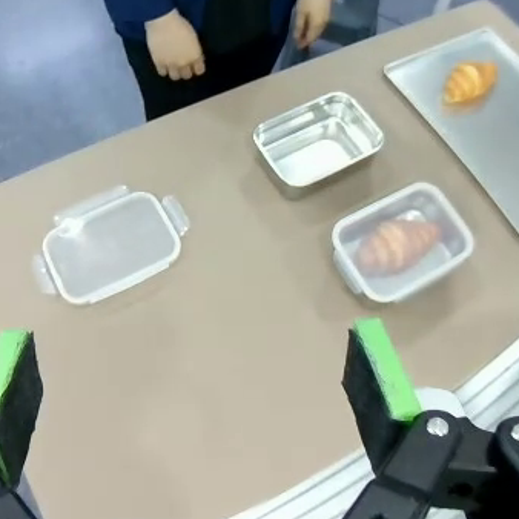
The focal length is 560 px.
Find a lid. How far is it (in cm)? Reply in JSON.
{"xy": [117, 238], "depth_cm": 80.3}
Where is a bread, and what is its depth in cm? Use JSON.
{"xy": [396, 244], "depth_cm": 74.5}
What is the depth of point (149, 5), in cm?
78.3
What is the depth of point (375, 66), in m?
0.98
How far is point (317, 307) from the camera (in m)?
0.74
